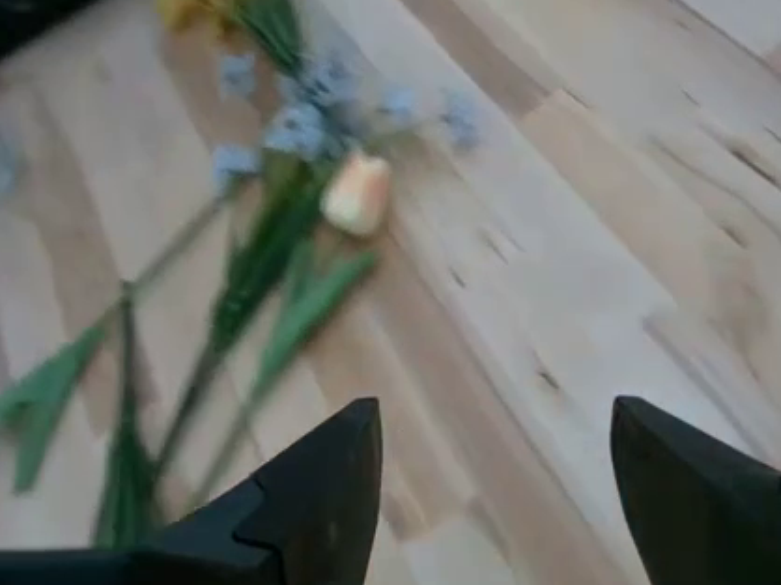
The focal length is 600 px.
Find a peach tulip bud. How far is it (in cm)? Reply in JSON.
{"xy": [355, 195], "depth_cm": 33.7}
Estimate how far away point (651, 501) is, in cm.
8.9
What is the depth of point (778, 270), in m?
0.290
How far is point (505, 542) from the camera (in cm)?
27.1
